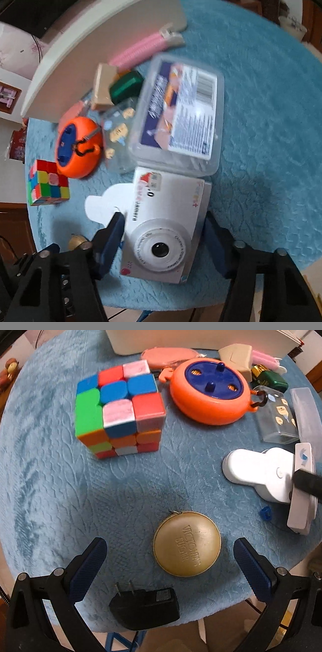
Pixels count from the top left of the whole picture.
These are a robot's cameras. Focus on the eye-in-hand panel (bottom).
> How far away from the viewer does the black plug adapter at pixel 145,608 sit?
9.0 centimeters
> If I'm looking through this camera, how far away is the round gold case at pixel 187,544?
11.1 centimeters
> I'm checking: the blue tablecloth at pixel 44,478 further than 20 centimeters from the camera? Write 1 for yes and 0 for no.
0
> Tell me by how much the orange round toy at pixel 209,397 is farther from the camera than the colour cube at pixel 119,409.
3.0 centimeters
